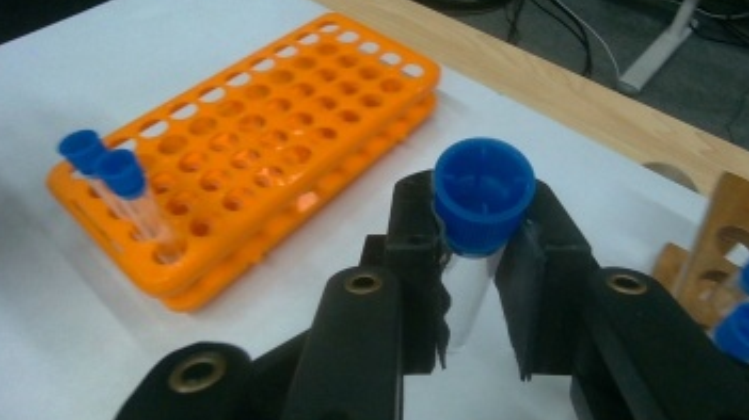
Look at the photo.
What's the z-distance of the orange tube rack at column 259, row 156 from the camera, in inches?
It's 11.5 inches away.
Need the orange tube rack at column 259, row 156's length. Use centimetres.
24.0 centimetres, roughly.
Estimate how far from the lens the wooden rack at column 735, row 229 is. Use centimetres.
It's roughly 21.6 centimetres from the lens.
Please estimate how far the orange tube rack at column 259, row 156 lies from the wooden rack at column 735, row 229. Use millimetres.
Looks like 263 millimetres.
